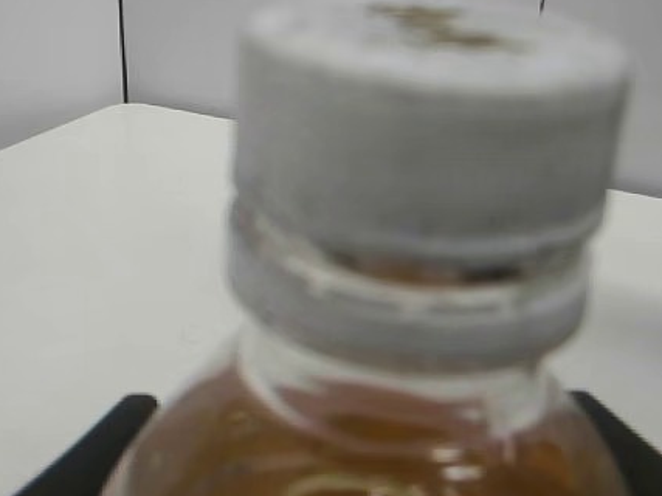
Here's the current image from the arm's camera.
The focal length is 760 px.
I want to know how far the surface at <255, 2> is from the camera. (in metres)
0.622 m.

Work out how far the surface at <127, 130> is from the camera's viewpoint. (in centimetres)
62.5 cm.

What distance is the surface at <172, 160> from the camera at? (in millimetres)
572 mm.

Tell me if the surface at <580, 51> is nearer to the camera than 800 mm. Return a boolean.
True

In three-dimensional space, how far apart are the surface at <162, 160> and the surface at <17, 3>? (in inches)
6.6 in.

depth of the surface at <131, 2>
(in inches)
26.1 in.

